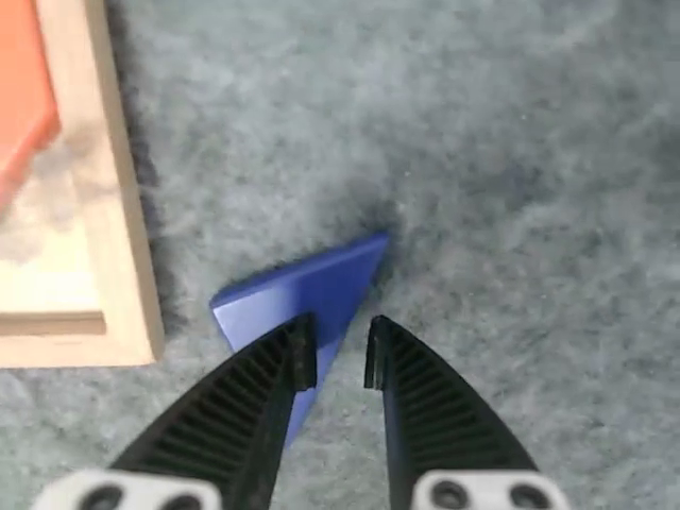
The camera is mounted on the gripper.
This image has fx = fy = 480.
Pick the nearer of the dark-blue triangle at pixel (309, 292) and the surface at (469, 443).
surface at (469, 443)
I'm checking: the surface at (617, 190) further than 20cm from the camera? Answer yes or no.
No
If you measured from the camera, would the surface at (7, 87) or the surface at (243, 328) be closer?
surface at (7, 87)
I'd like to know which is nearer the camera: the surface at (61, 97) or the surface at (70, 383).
surface at (61, 97)
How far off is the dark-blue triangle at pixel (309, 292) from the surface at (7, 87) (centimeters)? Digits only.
7.8
